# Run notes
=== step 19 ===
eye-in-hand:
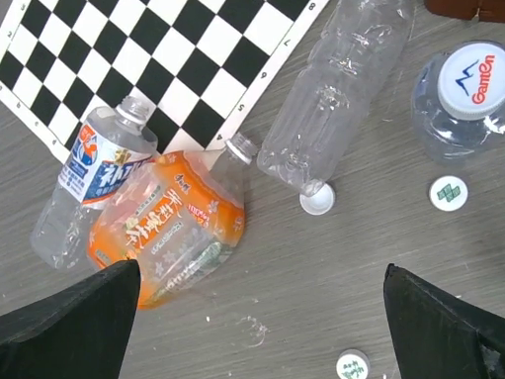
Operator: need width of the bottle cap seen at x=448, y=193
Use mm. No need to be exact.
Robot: 30 mm
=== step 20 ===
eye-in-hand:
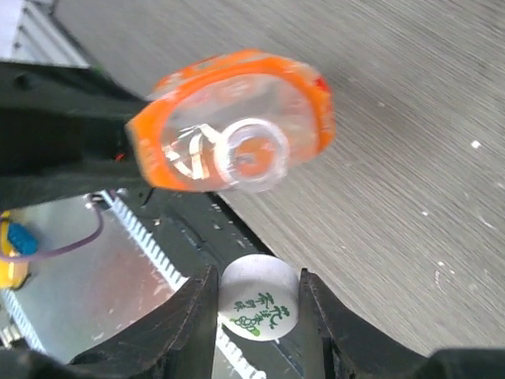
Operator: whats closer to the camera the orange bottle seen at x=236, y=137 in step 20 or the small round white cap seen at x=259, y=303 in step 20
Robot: That would be the small round white cap.
